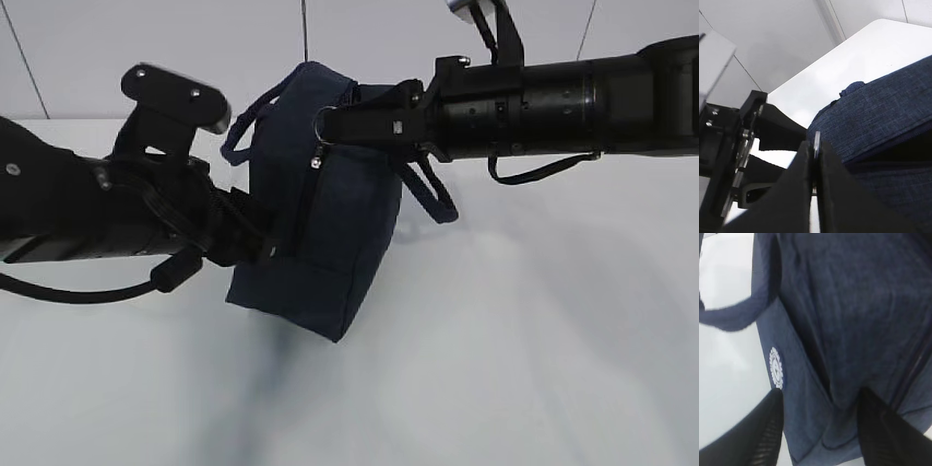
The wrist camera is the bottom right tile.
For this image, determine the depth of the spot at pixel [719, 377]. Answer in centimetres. 27.9
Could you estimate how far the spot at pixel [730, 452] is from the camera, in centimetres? 6.8
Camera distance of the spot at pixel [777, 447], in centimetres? 10.5
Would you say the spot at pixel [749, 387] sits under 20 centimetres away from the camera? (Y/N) N
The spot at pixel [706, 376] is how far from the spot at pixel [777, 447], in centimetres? 20.6
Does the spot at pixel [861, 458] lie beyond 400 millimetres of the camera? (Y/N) N
